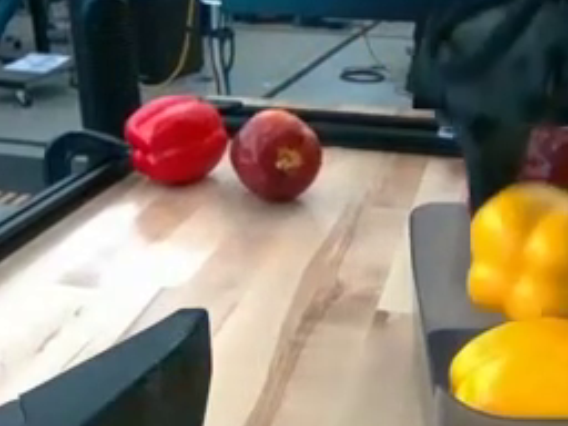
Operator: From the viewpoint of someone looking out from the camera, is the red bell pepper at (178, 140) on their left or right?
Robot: left
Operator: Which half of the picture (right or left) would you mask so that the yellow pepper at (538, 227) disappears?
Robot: right
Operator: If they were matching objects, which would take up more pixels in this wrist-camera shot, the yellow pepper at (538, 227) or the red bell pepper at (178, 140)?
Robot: the yellow pepper
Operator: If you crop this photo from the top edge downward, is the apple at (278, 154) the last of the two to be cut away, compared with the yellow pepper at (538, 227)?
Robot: no
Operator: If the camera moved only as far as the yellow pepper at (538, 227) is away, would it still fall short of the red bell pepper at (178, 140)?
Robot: yes
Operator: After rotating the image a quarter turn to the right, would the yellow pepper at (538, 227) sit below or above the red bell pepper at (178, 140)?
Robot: below
